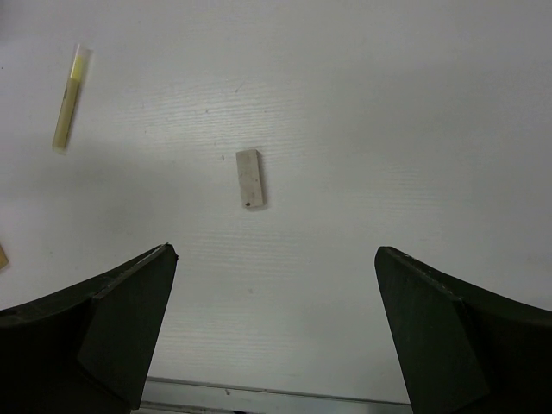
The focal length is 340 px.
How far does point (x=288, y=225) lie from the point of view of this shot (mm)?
That's 319 mm.
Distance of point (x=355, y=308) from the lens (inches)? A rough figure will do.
Approximately 12 in.
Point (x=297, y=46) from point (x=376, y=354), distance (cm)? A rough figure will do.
approx 29 cm
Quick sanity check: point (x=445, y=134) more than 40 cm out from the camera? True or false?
False
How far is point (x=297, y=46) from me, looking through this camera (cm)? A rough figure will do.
About 32 cm from the camera.
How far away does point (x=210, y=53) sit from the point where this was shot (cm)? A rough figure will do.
About 34 cm from the camera.
